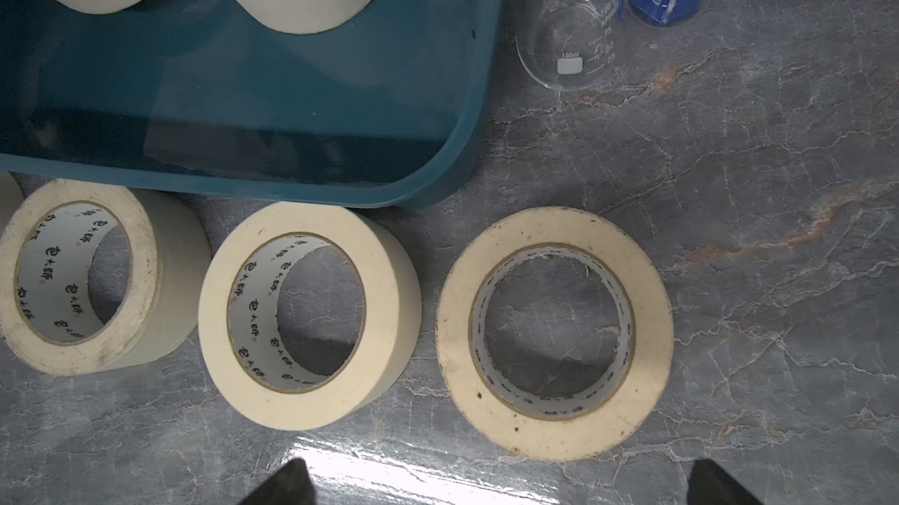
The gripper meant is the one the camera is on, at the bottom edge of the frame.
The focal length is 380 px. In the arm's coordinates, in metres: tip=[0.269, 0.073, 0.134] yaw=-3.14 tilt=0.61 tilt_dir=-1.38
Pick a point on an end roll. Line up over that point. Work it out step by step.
End roll: pixel (556, 232)
Spot straight below the gripper: (523, 400)
Offset right in the picture ≈ 0.018 m
Offset up in the picture ≈ 0.079 m
Picture right, in the arm's axes = (cos(yaw), sin(yaw)) = (cos(-3.14), sin(-3.14)) = (-1.000, -0.002)
Picture up, in the arm's axes = (-sin(yaw), cos(yaw)) = (0.002, -1.000)
Move = offset right * picture right + offset up * picture up = 0.018 * (-1.000, -0.002) + 0.079 * (0.002, -1.000) = (-0.018, -0.079) m
Goal = tip + move = (0.269, 0.073) + (-0.018, -0.079) = (0.251, -0.006) m
Distance to move = sqrt((-0.018)^2 + (-0.079)^2) = 0.081 m
Lined up to begin with (within 0.02 m)? 0.081 >= 0.02, so no
